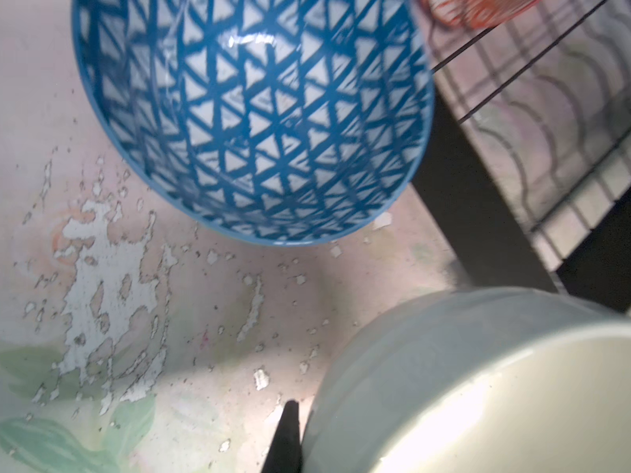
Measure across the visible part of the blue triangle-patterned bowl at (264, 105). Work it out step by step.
True span ~ 10.9 cm
Opposite edges: (101, 122), (430, 122)
Span in the image = 430 - 101 = 329 px
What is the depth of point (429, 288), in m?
0.196
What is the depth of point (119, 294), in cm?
15.5
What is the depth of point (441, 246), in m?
0.200
